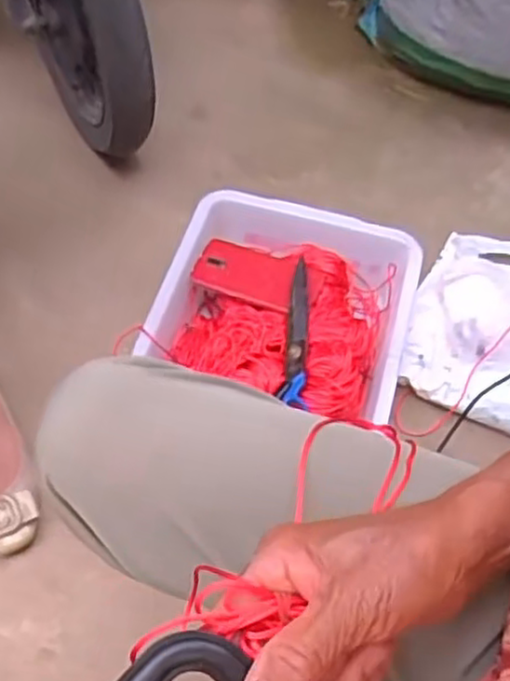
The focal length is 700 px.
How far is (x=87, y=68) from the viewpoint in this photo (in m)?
1.13

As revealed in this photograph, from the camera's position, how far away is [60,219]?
114.2cm

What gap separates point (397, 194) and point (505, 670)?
950mm

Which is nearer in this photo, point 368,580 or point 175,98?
point 368,580

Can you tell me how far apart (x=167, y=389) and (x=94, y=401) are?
0.04m

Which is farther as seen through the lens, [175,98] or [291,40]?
[291,40]

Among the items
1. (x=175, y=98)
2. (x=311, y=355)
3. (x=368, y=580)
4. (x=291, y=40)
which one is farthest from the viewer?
(x=291, y=40)

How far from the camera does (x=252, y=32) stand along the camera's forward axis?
1.38 m

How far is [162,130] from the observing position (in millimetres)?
1218

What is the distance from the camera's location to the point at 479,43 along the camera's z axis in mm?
1219

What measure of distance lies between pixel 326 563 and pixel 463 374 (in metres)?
0.70

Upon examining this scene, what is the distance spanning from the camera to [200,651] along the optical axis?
269mm

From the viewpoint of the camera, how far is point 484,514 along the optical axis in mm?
289

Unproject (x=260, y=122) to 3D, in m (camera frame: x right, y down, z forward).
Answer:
(0.009, -0.345, 1.242)

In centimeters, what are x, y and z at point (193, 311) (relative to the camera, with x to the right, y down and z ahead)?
(-8.2, -3.1, 96.0)

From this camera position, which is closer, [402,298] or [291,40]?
[402,298]

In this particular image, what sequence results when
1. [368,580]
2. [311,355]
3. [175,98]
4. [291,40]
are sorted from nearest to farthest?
[368,580], [311,355], [175,98], [291,40]

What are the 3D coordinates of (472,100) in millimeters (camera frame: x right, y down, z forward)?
(375, -397, 1297)

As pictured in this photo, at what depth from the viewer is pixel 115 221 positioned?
113.9cm

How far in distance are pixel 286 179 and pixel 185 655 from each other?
3.316ft

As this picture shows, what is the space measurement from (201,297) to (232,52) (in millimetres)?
579

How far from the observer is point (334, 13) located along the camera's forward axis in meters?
1.46

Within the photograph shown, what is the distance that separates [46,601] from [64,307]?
0.45 m
